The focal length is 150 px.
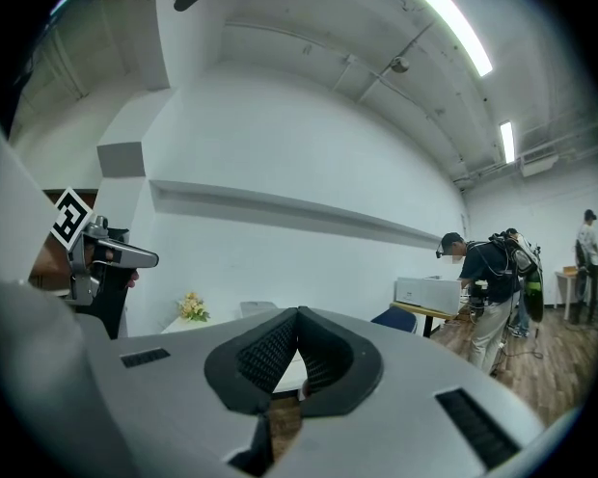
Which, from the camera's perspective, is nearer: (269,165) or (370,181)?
(269,165)

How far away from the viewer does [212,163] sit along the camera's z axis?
72.2cm

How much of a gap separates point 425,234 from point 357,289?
1.221 metres

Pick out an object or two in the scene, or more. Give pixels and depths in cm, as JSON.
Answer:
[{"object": "flowers", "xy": [192, 305], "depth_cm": 59.2}, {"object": "box", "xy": [258, 305], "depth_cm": 73.9}]

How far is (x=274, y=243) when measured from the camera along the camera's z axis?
94.4 cm

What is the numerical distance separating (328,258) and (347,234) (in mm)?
269

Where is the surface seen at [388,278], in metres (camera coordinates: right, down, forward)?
(0.865, 0.382, 1.264)

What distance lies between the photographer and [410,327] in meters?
0.612

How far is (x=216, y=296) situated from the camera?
781 mm

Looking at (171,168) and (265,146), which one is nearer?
(171,168)

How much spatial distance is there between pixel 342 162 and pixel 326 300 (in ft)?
3.508

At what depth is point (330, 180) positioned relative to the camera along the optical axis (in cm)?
97.2

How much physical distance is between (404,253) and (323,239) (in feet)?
3.421

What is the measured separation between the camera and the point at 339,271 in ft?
3.548

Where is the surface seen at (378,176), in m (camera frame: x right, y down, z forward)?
(0.729, -0.566, 1.173)

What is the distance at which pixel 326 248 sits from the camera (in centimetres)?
106.9

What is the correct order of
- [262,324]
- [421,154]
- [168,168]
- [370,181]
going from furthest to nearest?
[421,154] > [370,181] > [168,168] > [262,324]

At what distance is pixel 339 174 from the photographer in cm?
101.2
